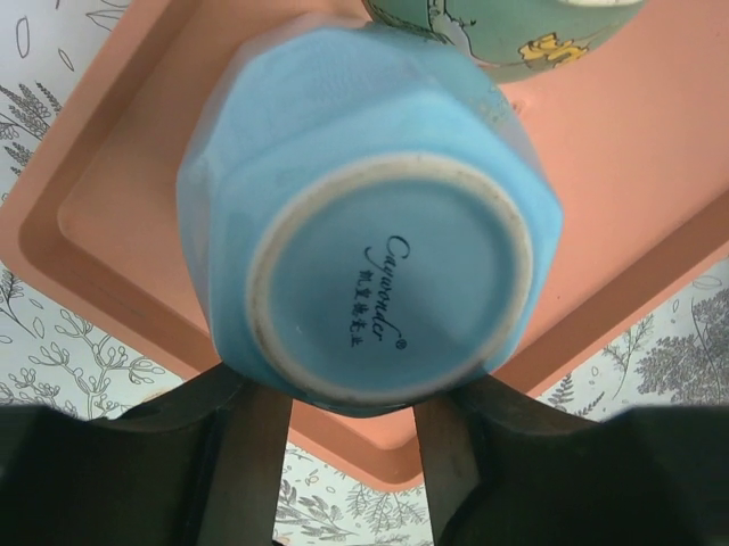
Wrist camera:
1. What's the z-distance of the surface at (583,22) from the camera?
108 millimeters.
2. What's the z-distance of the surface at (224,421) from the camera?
70 millimeters.
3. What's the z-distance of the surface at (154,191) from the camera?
168 millimeters.
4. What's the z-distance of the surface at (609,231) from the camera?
208 millimeters.
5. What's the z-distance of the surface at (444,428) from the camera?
89 millimeters.
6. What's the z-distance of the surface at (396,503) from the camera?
309 millimeters.
